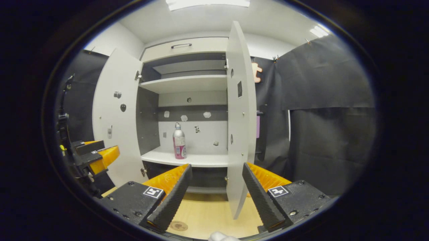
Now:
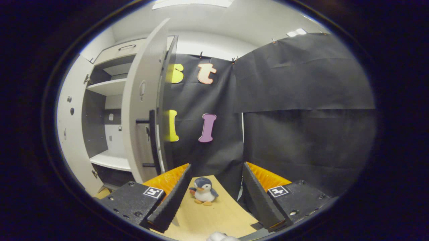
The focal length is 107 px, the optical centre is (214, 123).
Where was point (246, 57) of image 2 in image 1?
[287, 57]
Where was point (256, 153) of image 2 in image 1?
[303, 149]
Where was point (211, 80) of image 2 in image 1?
[259, 79]
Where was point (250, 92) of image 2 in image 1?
[297, 91]
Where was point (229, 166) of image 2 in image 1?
[274, 162]
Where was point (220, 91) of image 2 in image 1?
[268, 90]
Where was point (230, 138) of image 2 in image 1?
[277, 135]
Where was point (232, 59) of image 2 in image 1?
[273, 58]
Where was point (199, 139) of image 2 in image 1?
hidden
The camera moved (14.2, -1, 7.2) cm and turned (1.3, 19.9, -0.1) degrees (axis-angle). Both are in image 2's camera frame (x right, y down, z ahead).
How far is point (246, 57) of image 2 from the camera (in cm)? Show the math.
Match in image 1: (287, 57)
Lens distortion: too large to triangulate
Depth by eye ≈ 83.6 cm
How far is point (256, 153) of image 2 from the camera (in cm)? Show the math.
Match in image 1: (303, 149)
Lens distortion: too large to triangulate
Depth by eye ≈ 80.8 cm
